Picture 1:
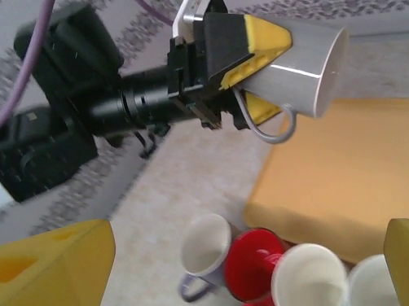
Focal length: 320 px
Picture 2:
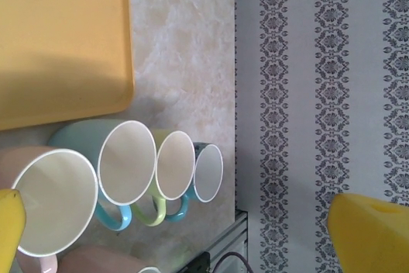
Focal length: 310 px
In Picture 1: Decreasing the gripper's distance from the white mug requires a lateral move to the right.
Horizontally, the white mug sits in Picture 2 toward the left.
